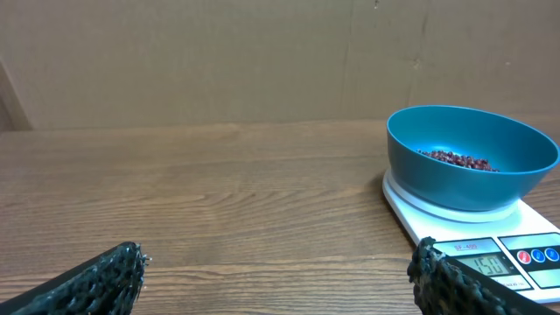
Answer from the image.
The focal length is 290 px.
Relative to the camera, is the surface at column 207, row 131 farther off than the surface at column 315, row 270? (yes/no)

yes

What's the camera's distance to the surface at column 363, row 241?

319 mm from the camera.

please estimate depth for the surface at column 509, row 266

266 mm from the camera.

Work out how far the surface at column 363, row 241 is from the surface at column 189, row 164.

Roughly 299 mm.

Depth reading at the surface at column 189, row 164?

Roughly 470 mm from the viewpoint.

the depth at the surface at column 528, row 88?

It's about 612 mm away.

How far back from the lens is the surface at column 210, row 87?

Estimated at 577 mm.

